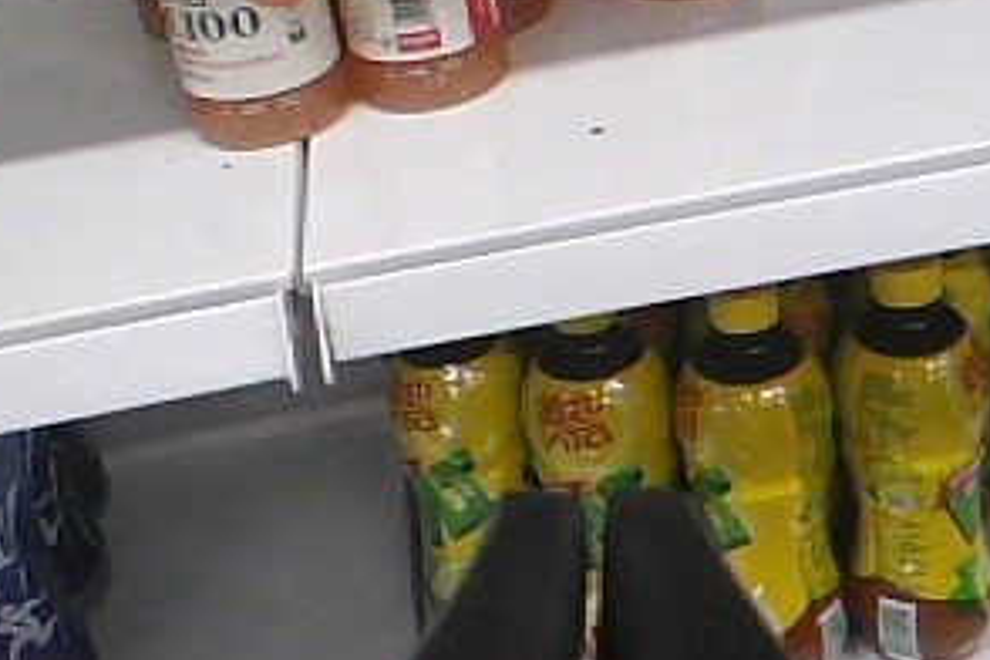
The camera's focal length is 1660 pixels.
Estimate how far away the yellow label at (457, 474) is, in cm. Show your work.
Actual size ≈ 5.1 cm
Edge pixels: (413, 482), (523, 464)
Apparent size = √((523 - 413)² + (482 - 464)²) = 111 px
Distance = focal length · actual size / apparent size = 1660 · 5.1 / 111 = 76.3 cm
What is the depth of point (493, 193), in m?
0.60
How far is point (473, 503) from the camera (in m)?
0.76
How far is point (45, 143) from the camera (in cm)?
68.3
